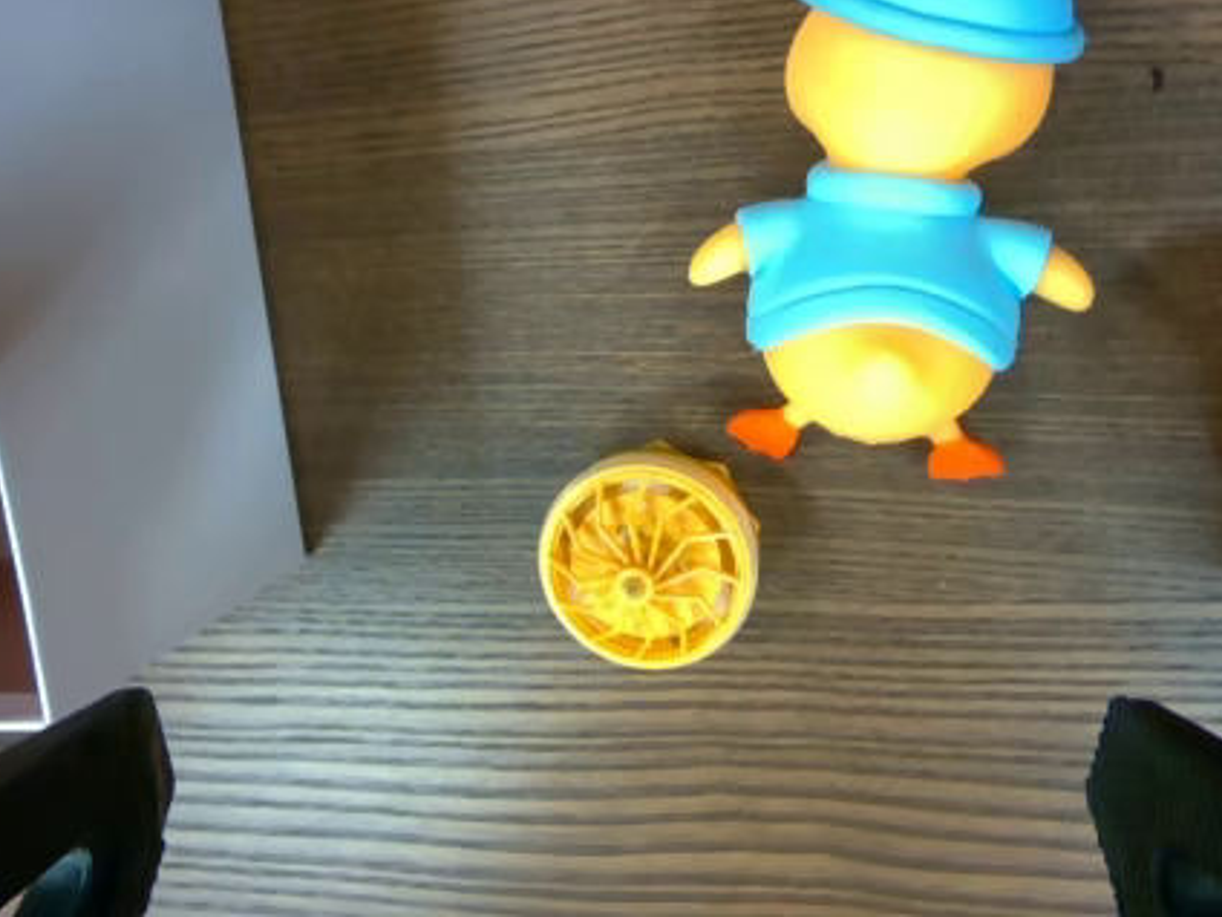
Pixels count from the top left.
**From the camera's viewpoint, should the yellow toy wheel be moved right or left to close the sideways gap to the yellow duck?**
Right.

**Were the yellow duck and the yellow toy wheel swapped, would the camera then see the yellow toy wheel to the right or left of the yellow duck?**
Right.

